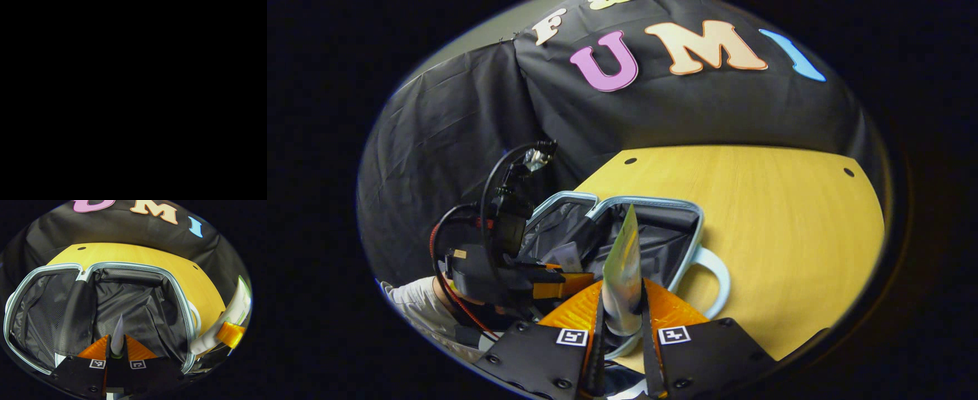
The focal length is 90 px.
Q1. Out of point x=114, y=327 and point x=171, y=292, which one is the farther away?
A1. Point x=171, y=292 lies farther out.

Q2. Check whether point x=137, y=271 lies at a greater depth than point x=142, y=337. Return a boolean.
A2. True

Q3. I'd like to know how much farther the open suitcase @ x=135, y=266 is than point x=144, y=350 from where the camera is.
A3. Around 121 millimetres deeper.

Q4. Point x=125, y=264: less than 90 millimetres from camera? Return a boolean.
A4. False

